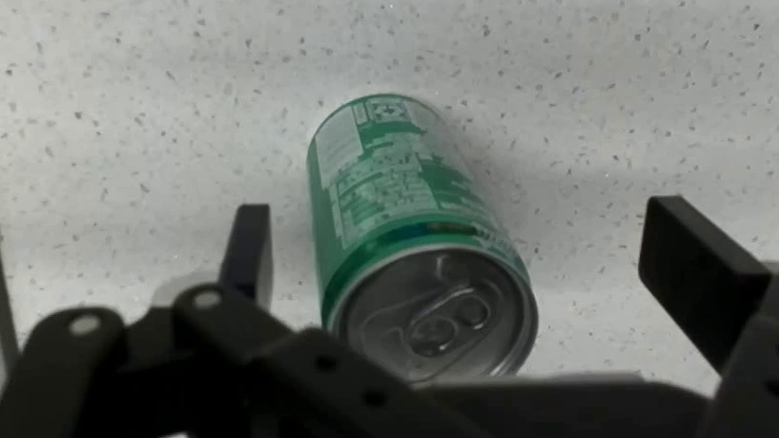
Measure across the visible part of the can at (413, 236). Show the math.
Actual size ≈ 5.2 cm
Endpoints: (315, 247), (500, 228)
Size in the image = √((500 - 315)² + (247 - 228)²) = 186 px
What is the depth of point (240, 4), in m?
0.240
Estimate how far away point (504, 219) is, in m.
0.287
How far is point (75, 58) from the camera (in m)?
0.243
